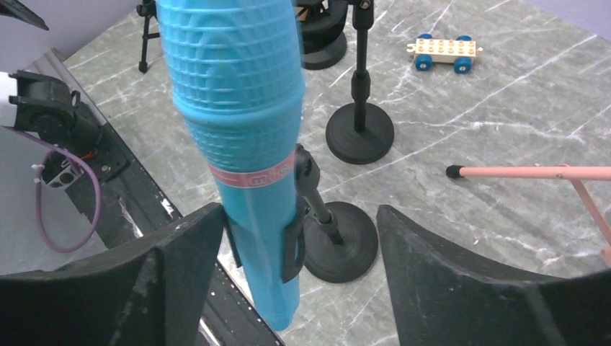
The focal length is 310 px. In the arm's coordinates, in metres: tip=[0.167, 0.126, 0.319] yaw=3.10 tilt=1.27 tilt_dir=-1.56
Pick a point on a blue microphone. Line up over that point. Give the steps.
Blue microphone: at (230, 39)
Spot straight below the gripper: (299, 210)
Gap right in the image ≈ -0.001 m
Gap up in the image ≈ 0.018 m
Image right, in the arm's axes = (cos(yaw), sin(yaw)) = (cos(3.10), sin(3.10)) = (-0.999, 0.042)
Image up, in the arm's axes = (-sin(yaw), cos(yaw)) = (-0.042, -0.999)
Move = gap right × image right + gap up × image up = -0.001 × (-0.999, 0.042) + 0.018 × (-0.042, -0.999) = (0.000, -0.018) m
New position = tip + move = (0.167, 0.126) + (0.000, -0.018) = (0.167, 0.108) m
Distance to move = √(0.000² + (-0.018)²) = 0.018 m
Already lined up (within 0.02 m)? 0.018 < 0.02, so yes
